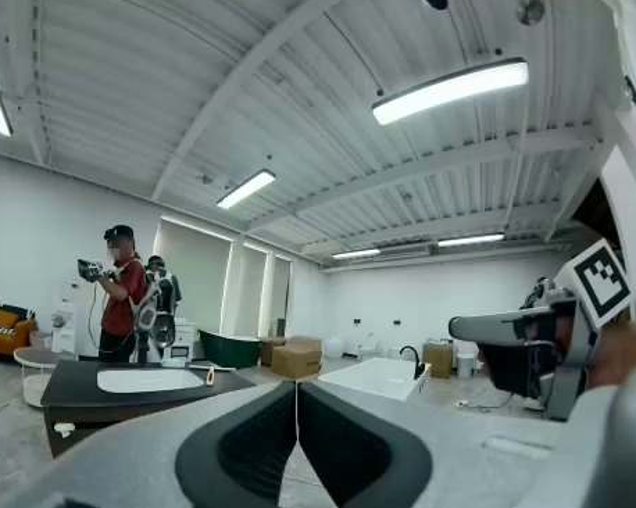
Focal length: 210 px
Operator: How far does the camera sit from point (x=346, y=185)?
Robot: 292.1 centimetres
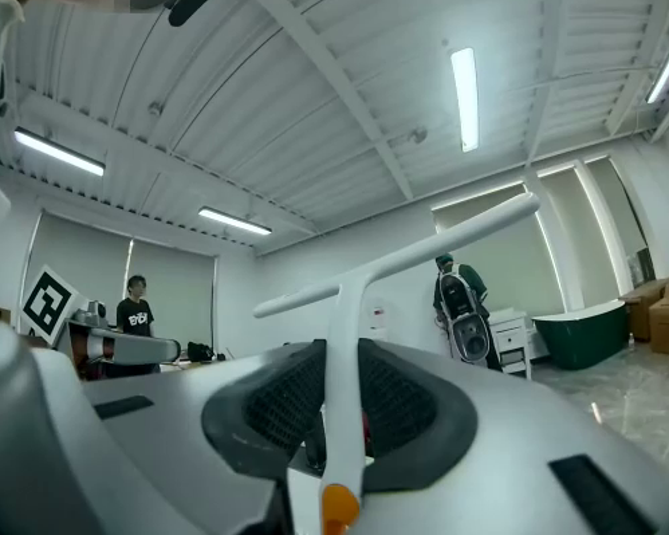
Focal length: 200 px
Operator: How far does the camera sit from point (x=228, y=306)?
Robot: 413.9 centimetres
